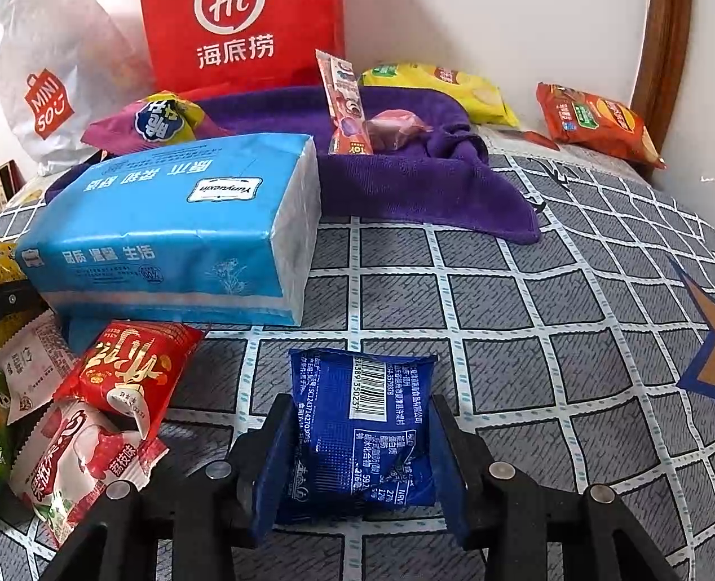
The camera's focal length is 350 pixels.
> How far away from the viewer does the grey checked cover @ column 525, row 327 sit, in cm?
14.4
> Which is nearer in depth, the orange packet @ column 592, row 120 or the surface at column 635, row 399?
surface at column 635, row 399
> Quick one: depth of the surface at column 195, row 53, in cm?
29.7
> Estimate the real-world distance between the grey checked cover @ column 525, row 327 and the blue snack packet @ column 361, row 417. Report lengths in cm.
8.8
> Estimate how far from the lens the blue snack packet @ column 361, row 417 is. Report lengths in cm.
10.5
